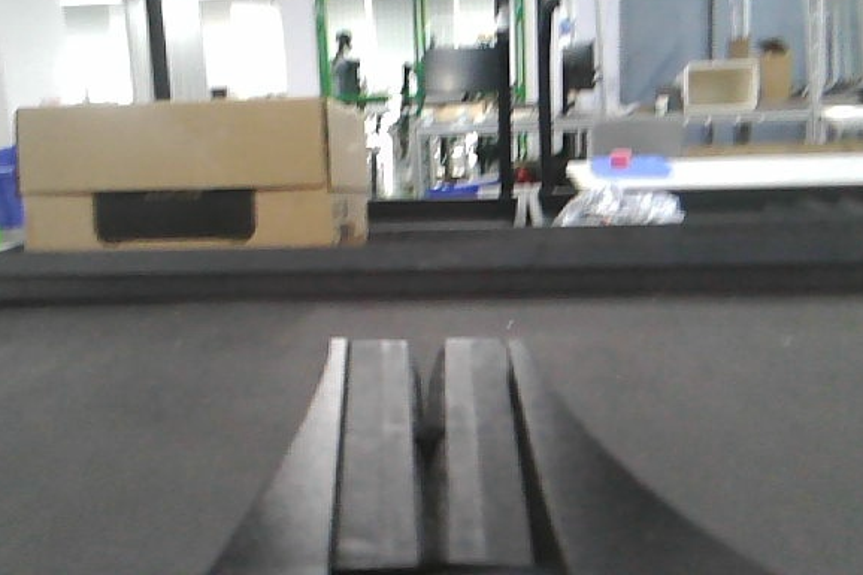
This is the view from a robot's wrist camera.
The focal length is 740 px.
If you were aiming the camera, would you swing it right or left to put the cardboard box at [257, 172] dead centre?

left

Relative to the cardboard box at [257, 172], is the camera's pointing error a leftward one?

no

